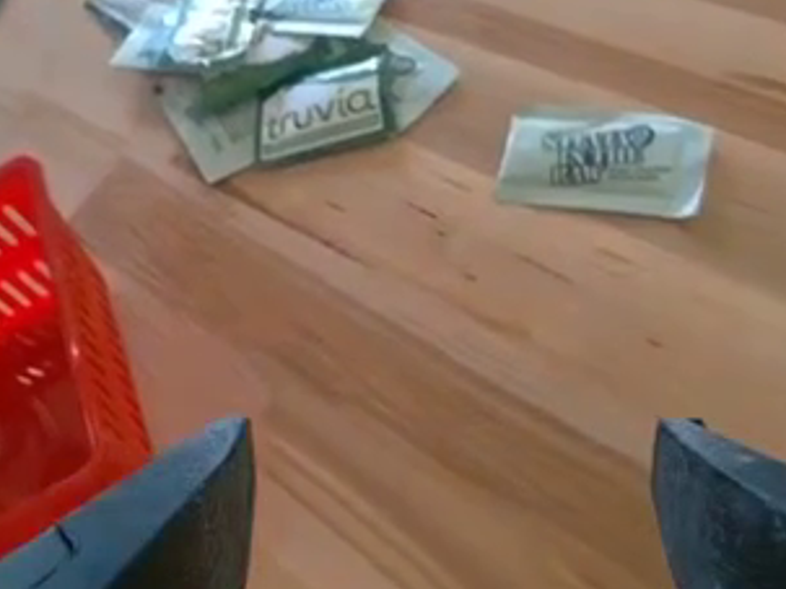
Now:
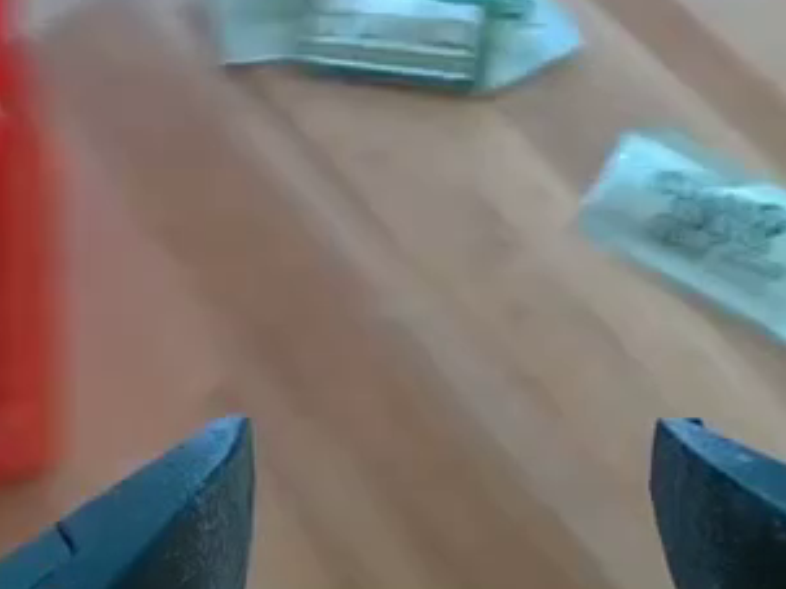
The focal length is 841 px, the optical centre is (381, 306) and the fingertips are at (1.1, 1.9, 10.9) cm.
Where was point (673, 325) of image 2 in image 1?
[588, 241]
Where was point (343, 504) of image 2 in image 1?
[382, 457]
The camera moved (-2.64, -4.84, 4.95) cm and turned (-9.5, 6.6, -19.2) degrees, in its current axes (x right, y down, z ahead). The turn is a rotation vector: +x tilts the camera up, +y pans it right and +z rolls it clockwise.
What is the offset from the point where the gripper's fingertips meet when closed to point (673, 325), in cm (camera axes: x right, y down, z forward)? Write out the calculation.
In image 1: (588, 241)
Lens distortion: small
Without the rotation = (588, 241) rotated by (9.5, -6.6, 19.2) degrees = (525, 160)
Parallax in y = 160 − 325 = -165 px
Pixels from centre = 160 − 306 = -146 px
Depth = (focal length × move down − pixels from centre × move ahead) ÷ parallax = (841 × (-4.84) − (-146) × 4.95) ÷ (-165) = (-4070.44 − (-722.7)) ÷ (-165) = -3347.74 ÷ (-165) = 20.3 cm
Right of the camera = (x − centre x) × depth ÷ focal length = (673 − 381) × 20.3 ÷ 841 = 7.0 cm
Down from the camera = (y − centre y) × depth ÷ focal length = (325 − 306) × 20.3 ÷ 841 = 0.5 cm
From the fingertips = (right, down, depth) − fingertips = (7.0, 0.5, 20.3) − (1.1, 1.9, 10.9) = (5.9, -1.4, 9.4) cm
Is that point where the fingertips would close? no
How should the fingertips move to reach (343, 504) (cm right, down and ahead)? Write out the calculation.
In image 1: (382, 457)
Lens distortion: small
Without the rotation = (382, 457) rotated by (9.5, -6.6, 19.2) degrees = (261, 295)
Parallax in y = 295 − 504 = -209 px
Pixels from centre = 295 − 306 = -11 px
Depth = (focal length × move down − pixels from centre × move ahead) ÷ parallax = (841 × (-4.84) − (-11) × 4.95) ÷ (-209) = (-4070.44 − (-54.45)) ÷ (-209) = -4015.99 ÷ (-209) = 19.2 cm
Right of the camera = (x − centre x) × depth ÷ focal length = (343 − 381) × 19.2 ÷ 841 = -0.9 cm
Down from the camera = (y − centre y) × depth ÷ focal length = (504 − 306) × 19.2 ÷ 841 = 4.5 cm
From the fingertips = (right, down, depth) − fingertips = (-0.9, 4.5, 19.2) − (1.1, 1.9, 10.9) = (-2.0, 2.6, 8.3) cm
Is that point where the fingertips would close? no
